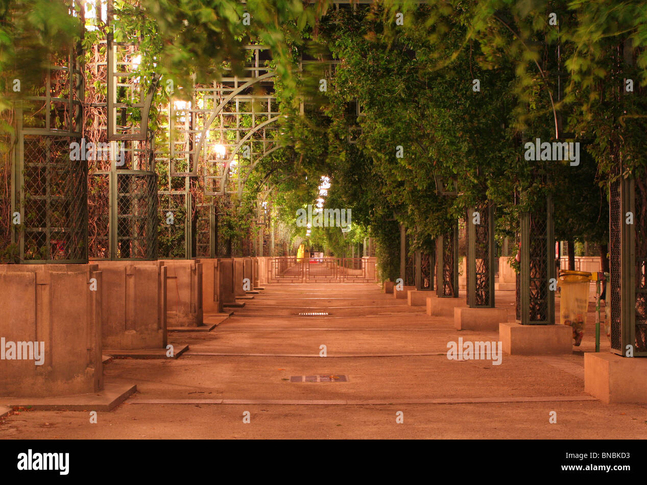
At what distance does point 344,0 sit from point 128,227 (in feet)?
22.0

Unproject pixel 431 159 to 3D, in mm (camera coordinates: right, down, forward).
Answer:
(2598, -1991, 17593)

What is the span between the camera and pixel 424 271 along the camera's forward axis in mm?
29889

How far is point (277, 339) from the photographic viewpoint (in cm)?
1817

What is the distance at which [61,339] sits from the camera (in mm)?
9431

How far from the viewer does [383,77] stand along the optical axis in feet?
57.3

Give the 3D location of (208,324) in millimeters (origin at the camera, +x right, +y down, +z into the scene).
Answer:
(-3344, 2375, 21251)

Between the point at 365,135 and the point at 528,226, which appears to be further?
the point at 365,135

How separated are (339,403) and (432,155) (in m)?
7.39

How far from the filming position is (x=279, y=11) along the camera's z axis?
440 cm

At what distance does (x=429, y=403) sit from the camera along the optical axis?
9.84 m

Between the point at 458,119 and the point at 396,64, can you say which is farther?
the point at 396,64

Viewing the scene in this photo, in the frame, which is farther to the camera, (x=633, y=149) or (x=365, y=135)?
(x=365, y=135)

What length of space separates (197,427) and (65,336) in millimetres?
2389

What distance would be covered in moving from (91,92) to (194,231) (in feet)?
21.5

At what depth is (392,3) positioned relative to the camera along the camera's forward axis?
22.5ft

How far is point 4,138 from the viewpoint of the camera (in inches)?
385

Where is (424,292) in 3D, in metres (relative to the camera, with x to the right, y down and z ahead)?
(3.99, 1.97, 28.95)

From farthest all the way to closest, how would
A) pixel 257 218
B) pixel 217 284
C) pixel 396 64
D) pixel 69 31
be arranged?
1. pixel 257 218
2. pixel 217 284
3. pixel 396 64
4. pixel 69 31

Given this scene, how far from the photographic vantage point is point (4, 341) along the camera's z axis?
9.29m

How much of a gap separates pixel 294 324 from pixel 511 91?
11078 mm

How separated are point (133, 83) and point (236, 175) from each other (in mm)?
19775

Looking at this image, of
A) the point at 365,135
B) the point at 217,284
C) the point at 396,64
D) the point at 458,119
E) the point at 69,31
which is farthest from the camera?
the point at 217,284
